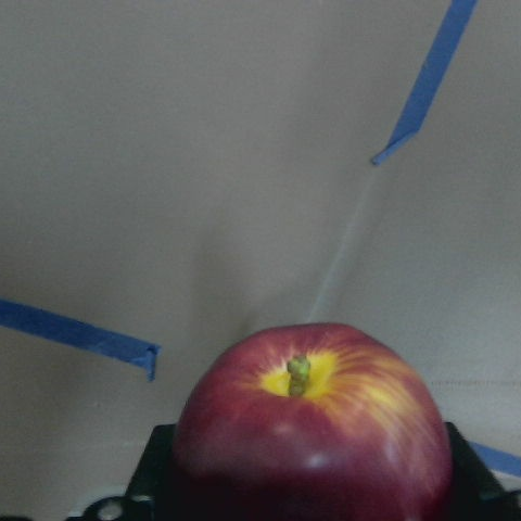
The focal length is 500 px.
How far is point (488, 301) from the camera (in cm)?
21.7
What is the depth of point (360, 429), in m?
0.124
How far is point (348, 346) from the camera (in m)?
0.148
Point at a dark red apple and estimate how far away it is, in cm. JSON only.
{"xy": [308, 423], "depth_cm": 12.5}
